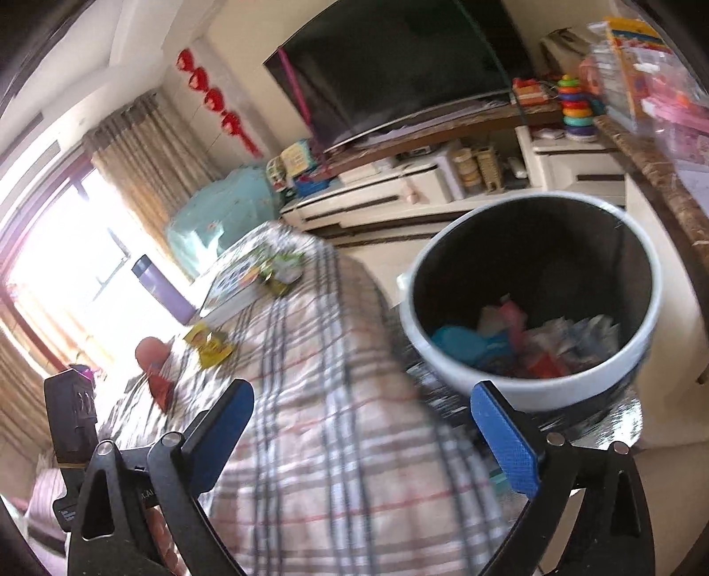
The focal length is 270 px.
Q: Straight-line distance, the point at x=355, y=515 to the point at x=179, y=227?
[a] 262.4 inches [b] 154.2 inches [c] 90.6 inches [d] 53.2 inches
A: c
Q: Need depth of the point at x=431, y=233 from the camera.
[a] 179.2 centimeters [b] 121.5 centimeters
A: b
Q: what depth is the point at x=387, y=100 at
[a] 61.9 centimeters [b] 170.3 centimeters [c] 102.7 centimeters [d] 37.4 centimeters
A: c
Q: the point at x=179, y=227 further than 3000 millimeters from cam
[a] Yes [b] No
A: b
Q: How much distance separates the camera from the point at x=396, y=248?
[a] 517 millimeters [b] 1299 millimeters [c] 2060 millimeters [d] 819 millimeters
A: b
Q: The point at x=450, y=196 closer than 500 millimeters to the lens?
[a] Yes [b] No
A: b
